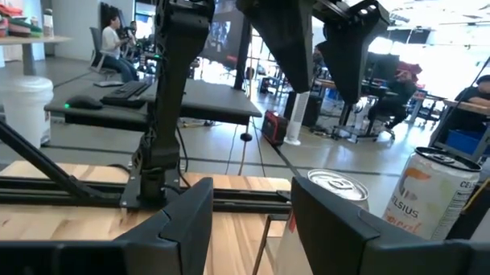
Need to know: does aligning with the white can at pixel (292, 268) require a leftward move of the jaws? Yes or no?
no

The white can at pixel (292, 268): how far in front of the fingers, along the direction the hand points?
I'd say 3.8 inches.

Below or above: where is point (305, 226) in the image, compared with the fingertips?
In the image, point (305, 226) is below the fingertips.

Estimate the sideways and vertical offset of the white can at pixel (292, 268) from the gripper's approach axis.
It's 1.9 inches to the right and 5.8 inches down in the gripper's frame.

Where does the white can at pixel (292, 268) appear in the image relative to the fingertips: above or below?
In the image, the white can at pixel (292, 268) is below the fingertips.

